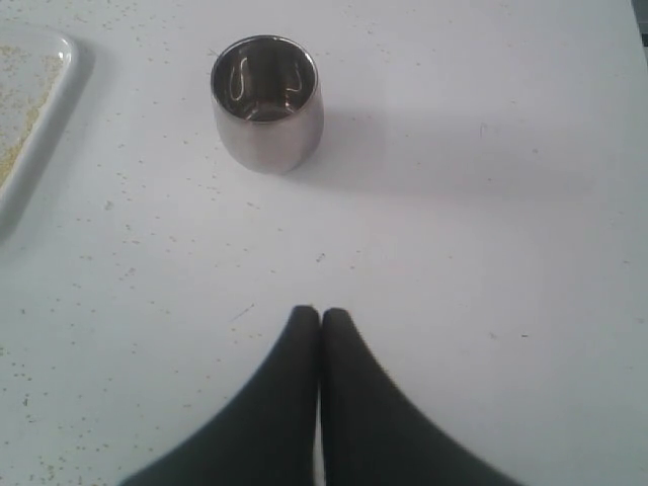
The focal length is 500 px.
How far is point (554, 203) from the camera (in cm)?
35.8
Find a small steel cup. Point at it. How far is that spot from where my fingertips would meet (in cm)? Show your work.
Where the fingertips would meet: at (320, 355), depth ≈ 12.0 cm
Small steel cup: at (266, 95), depth ≈ 36.1 cm
Forward = object depth − fingertip depth = 36.1 − 12.0 = 24.1 cm
Right of the fingertips ≈ -4.0 cm
Down from the fingertips ≈ -12.4 cm
Straight-line distance = √(forward² + right² + down²) = √(24.1² + (-4.0)² + (-12.4)²) = 27.4 cm
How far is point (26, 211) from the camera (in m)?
0.362
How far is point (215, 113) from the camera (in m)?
0.316
